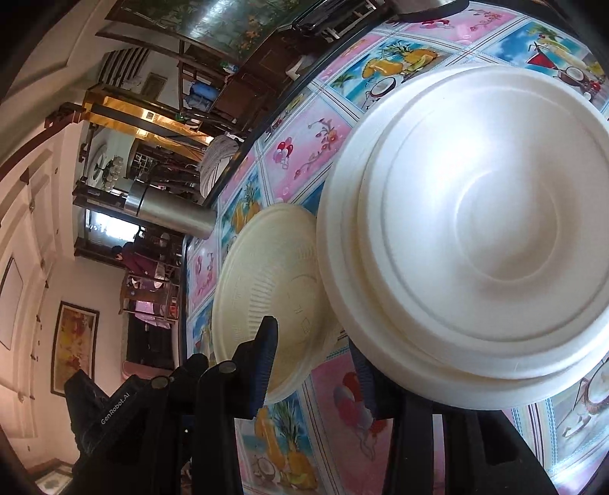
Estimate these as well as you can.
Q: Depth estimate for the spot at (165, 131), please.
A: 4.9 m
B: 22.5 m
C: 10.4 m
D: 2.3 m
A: D
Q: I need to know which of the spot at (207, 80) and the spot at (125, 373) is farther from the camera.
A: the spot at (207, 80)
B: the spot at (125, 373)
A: B
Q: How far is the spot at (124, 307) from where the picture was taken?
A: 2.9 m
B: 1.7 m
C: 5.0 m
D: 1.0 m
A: B
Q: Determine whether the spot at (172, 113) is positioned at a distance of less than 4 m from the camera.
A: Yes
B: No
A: A
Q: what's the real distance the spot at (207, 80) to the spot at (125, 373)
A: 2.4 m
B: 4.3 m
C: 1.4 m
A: B
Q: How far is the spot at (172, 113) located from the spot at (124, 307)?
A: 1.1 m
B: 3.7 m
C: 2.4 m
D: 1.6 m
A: C
